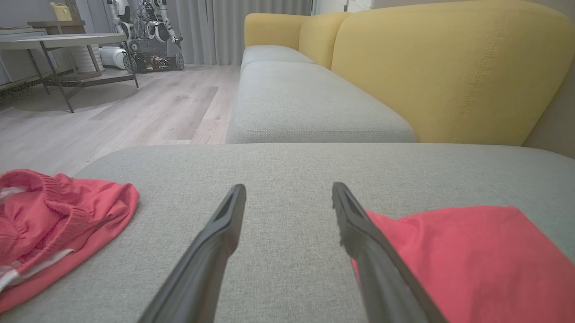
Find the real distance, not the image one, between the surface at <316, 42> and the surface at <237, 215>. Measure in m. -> They're about 1.987 meters apart.
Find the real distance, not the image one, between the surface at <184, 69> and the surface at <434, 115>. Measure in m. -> They're about 3.141 meters apart.
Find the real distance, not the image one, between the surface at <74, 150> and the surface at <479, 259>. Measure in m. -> They're about 1.519 meters apart.
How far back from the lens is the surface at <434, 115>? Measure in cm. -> It's roughly 63.3 centimeters from the lens.
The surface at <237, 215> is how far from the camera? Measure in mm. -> The depth is 88 millimeters.
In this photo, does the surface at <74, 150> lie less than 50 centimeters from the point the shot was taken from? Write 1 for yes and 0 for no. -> 0
